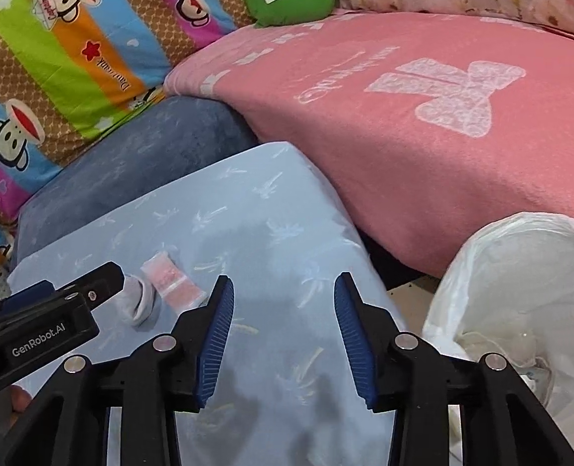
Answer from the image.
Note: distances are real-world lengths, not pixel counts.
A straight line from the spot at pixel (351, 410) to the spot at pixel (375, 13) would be 110.0 cm long.
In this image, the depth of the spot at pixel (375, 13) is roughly 82.2 cm.
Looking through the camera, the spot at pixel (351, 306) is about 10.2 cm away.
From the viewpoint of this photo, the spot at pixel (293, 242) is 34.2 cm away.
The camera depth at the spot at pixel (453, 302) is 22.0 cm.
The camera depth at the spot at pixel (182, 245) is 38.9 cm.
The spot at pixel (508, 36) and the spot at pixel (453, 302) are 67.7 cm apart.
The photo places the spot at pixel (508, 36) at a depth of 46.5 cm.
